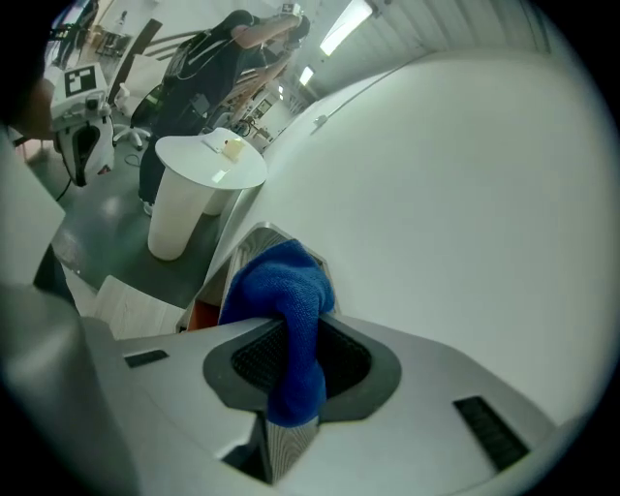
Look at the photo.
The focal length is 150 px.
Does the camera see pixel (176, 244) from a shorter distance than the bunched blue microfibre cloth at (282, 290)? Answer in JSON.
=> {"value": false}
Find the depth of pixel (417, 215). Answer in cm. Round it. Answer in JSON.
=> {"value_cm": 17}
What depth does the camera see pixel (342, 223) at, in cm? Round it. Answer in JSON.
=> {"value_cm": 27}
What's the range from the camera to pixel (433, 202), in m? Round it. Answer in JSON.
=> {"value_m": 0.16}
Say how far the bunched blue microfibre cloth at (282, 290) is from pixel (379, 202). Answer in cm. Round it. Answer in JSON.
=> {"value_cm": 22}
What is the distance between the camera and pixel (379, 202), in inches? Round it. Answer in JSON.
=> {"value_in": 9}
